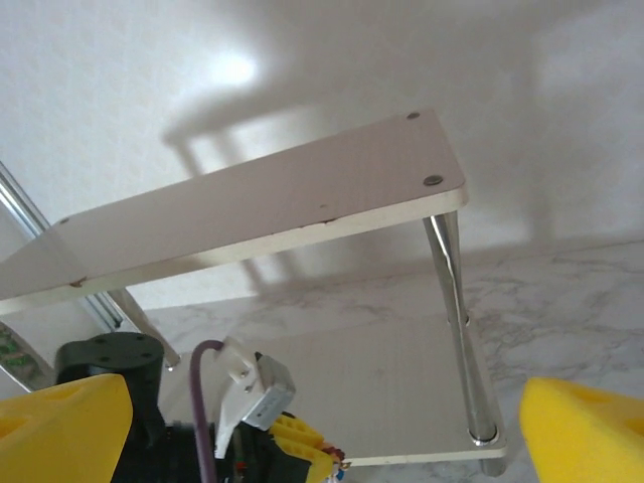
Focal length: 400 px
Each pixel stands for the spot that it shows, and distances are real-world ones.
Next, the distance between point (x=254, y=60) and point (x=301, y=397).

47.8 cm

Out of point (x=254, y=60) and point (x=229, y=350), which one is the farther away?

Point (x=254, y=60)

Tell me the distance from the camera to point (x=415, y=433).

42.3 cm

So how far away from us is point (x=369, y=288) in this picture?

75.5 cm

